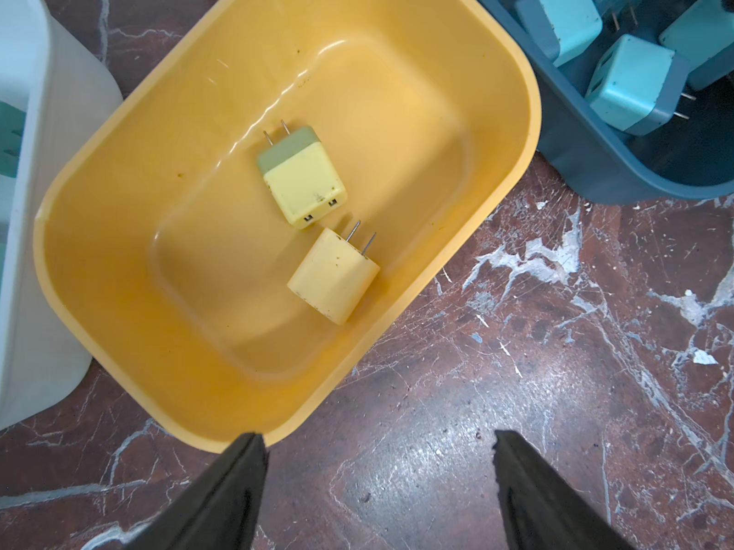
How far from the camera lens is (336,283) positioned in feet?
0.604

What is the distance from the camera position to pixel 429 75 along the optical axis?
0.204 metres

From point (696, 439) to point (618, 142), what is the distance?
0.206m

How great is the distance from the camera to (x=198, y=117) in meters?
0.183

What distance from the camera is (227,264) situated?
0.699 feet

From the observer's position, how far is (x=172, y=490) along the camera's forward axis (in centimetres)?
21.5

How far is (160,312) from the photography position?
199mm

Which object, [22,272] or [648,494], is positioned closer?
[22,272]

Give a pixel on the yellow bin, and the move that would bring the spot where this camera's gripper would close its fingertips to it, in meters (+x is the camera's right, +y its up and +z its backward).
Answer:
(130, 190), offset (-0.139, 0.095, -0.086)

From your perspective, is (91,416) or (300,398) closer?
(300,398)

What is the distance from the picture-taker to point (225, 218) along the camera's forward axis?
214mm

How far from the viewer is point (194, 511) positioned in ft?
0.217

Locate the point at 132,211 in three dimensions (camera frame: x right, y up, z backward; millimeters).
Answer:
(-140, 36, -191)

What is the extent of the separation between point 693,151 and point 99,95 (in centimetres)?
37.9

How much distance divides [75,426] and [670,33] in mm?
474

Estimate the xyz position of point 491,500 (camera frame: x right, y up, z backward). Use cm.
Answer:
(8.5, -14.4, -20.8)

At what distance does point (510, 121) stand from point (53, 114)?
0.237 meters
